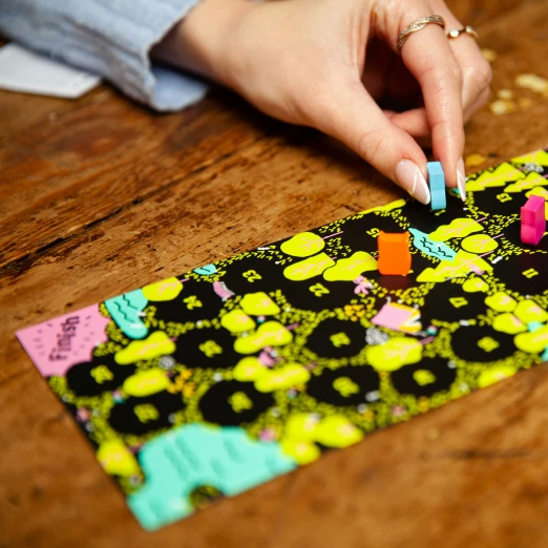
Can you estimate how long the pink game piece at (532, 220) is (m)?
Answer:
My estimate is 0.017 m.
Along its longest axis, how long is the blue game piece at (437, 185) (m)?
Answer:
0.018 m.
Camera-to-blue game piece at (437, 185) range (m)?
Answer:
Approximately 0.451 m.
